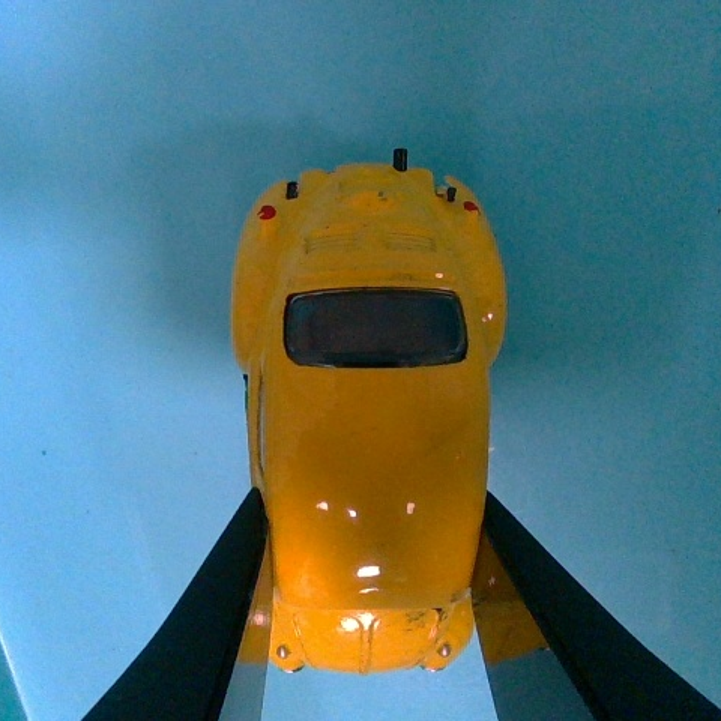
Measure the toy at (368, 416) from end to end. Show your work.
Physical size ≈ 8.3 cm
Opposite edges: (368, 164), (368, 672)
Apparent size = 672 - 164 = 508 px
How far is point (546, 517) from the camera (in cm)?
13.8
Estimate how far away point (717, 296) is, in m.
0.12
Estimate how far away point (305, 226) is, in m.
0.10
